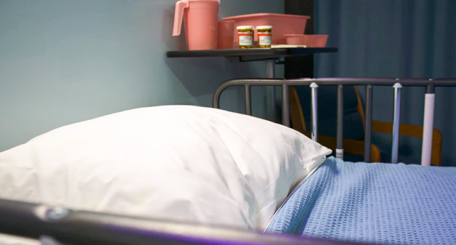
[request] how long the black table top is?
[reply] 0.62 meters
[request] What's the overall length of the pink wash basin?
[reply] 0.34 meters
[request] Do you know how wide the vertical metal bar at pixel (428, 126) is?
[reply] 0.03 meters
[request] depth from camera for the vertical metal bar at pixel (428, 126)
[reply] 2.07 meters
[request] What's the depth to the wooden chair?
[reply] 2.82 meters
